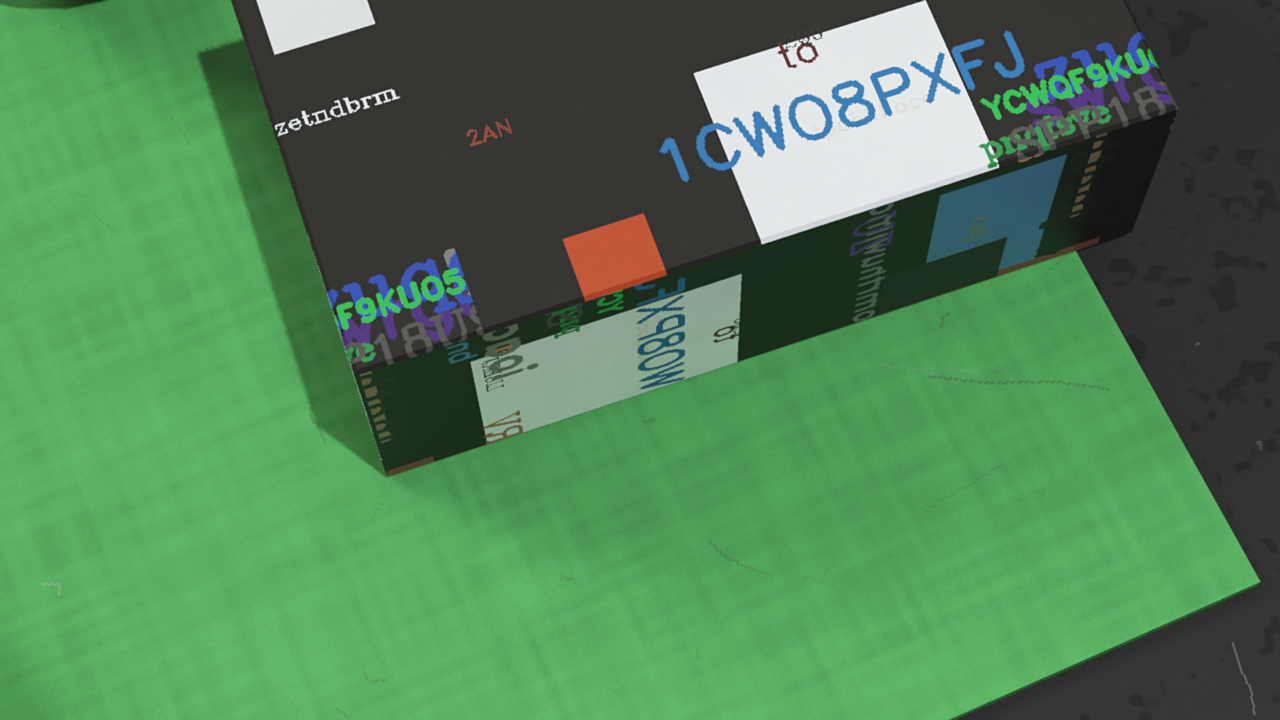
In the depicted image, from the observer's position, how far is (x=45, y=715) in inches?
19.93

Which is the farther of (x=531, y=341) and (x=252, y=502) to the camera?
(x=252, y=502)

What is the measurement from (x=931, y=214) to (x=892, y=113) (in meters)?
0.02

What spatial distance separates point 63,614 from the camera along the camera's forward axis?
1.687 ft

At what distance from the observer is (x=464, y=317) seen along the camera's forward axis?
1.558ft

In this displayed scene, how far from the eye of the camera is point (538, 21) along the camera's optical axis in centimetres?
49.9

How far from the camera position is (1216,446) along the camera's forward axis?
0.53 metres

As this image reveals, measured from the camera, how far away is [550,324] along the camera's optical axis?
0.48 meters

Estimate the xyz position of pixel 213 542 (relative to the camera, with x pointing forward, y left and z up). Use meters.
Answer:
(0.519, 0.087, -0.037)

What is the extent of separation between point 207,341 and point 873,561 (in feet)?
0.48

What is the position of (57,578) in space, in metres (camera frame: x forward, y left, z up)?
(0.517, 0.118, -0.044)

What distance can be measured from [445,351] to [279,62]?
69 millimetres

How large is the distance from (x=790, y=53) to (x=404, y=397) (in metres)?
0.10

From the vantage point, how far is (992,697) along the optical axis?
1.655 feet

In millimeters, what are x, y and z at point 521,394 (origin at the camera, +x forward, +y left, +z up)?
(507, 24, -7)

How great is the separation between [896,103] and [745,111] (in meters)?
0.03

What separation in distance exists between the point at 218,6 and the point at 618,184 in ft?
0.43

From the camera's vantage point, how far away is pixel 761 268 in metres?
0.49

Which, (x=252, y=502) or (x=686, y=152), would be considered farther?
(x=252, y=502)

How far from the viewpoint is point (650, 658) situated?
509 millimetres
